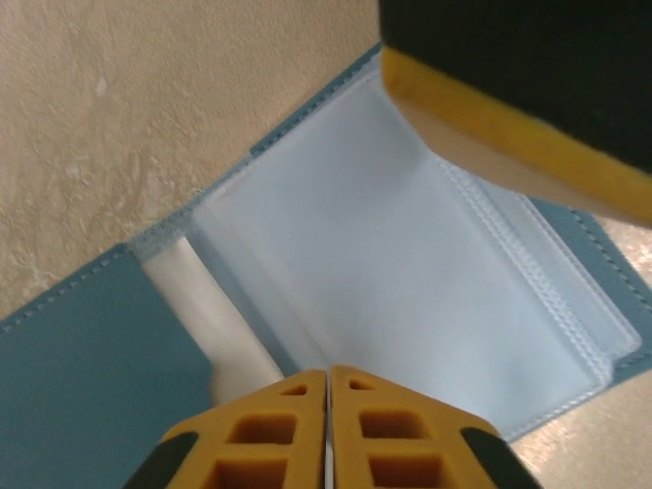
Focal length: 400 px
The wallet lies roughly 4 centimeters from the fingertips.
